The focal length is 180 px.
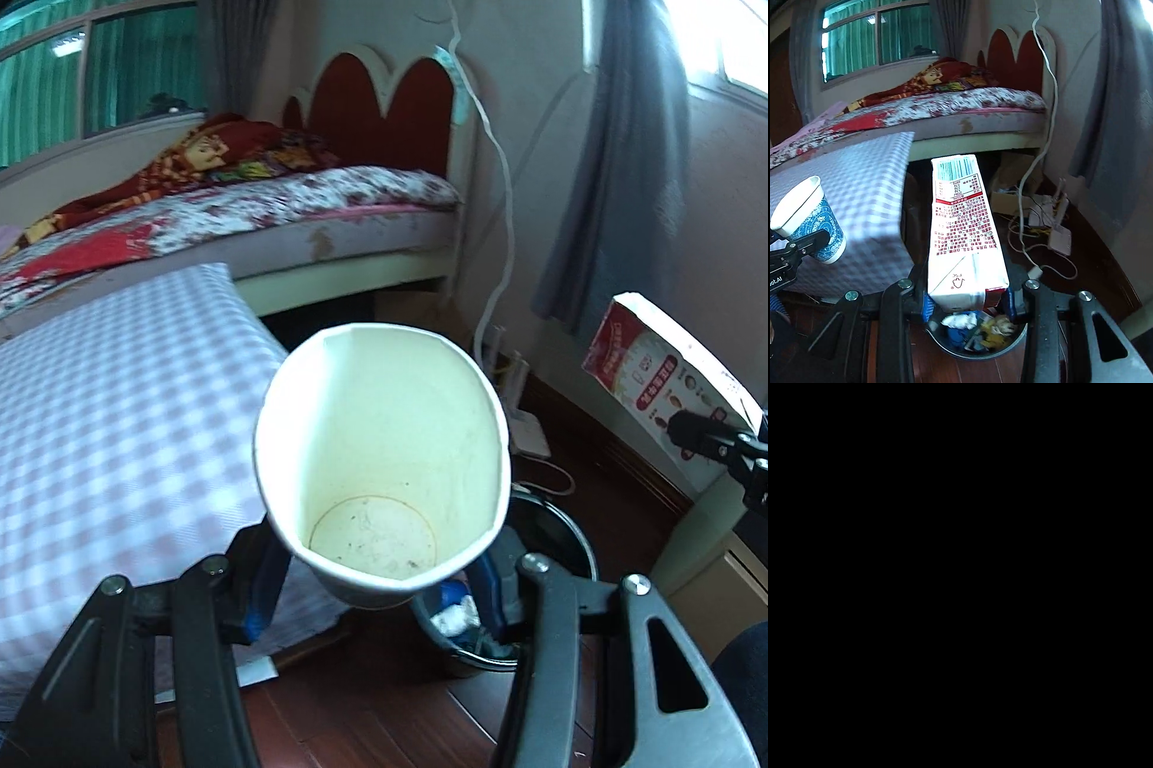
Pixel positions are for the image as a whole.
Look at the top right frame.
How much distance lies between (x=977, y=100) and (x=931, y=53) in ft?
5.738

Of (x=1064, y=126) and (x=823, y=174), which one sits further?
(x=1064, y=126)

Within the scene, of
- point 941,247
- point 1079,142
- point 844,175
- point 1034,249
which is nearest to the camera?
point 941,247

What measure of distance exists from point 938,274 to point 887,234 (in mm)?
207

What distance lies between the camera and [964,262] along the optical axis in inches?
3.09

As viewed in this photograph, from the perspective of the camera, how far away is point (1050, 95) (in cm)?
76.3

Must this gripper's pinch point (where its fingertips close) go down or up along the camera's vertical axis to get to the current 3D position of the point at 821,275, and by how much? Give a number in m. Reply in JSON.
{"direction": "down", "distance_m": 0.133}

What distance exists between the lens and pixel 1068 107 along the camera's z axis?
0.700m

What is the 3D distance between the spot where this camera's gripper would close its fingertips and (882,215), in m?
0.208

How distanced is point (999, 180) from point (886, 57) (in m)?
2.035

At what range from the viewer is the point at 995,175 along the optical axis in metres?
1.006

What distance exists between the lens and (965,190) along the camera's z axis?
0.374ft

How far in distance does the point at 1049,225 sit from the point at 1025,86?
820 mm

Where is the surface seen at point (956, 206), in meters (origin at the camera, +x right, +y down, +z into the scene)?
(-0.003, 0.009, 0.105)

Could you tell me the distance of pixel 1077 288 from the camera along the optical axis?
514 mm

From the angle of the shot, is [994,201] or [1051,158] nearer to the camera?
[994,201]

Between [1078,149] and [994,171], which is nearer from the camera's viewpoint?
[1078,149]

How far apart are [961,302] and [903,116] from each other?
78.4 centimetres

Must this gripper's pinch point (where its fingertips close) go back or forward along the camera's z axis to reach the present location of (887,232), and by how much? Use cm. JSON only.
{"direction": "forward", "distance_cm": 12.9}

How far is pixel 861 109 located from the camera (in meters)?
1.136

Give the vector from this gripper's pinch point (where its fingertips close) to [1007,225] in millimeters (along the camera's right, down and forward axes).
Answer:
(211, 112, 694)

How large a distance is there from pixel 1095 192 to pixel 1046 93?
2.000ft

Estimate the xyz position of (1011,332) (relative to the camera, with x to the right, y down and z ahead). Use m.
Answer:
(0.109, 0.313, 0.301)

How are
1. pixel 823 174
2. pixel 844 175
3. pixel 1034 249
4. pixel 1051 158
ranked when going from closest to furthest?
pixel 844 175 → pixel 823 174 → pixel 1034 249 → pixel 1051 158

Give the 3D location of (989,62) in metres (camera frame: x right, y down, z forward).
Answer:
(0.251, -1.222, 1.372)

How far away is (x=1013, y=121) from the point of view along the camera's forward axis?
2.660 ft

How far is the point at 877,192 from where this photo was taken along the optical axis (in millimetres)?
326
